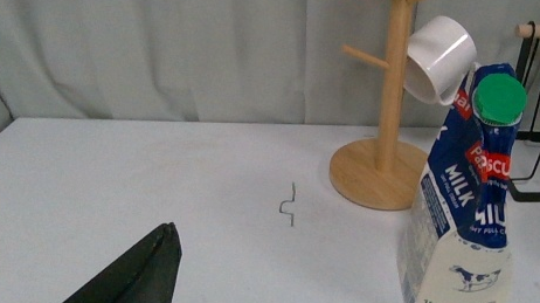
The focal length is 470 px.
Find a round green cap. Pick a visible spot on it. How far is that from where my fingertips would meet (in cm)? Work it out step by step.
Where the fingertips would meet: pixel (359, 228), depth ≈ 10.2 cm
Round green cap: pixel (499, 93), depth ≈ 28.3 cm
Forward = object depth - fingertip depth = 28.3 - 10.2 = 18.1 cm
Right of the fingertips ≈ 10.1 cm
Down from the fingertips ≈ -4.4 cm
Straight-line distance = √(forward² + right² + down²) = √(18.1² + 10.1² + (-4.4)²) = 21.2 cm
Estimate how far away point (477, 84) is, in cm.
29.8
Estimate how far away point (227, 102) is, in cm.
61.6
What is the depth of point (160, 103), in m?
0.620
